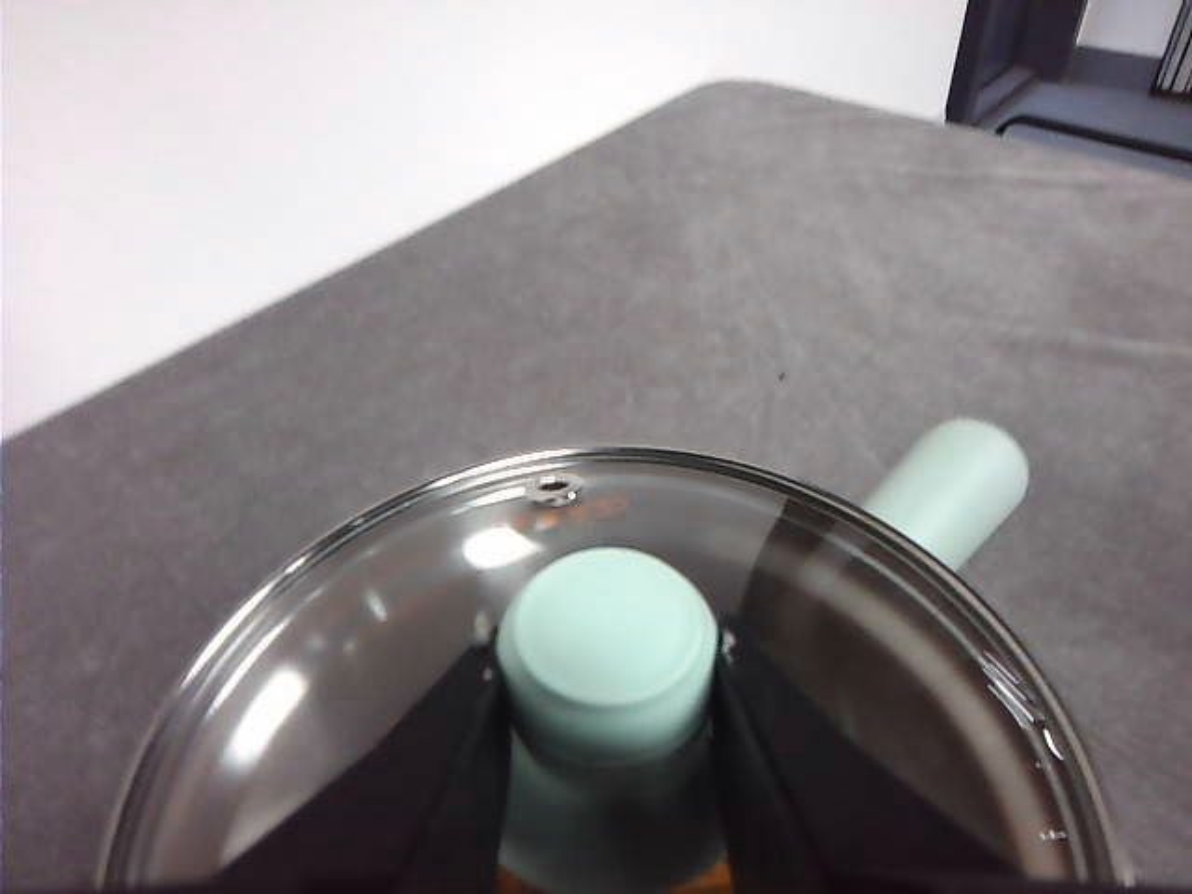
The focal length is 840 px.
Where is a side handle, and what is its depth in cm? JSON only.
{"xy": [950, 488], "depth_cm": 22.7}
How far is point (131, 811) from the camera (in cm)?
13.9
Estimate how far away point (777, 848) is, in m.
0.079
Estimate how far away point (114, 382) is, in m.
0.465
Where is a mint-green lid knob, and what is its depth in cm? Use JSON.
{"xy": [609, 652], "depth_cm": 11.0}
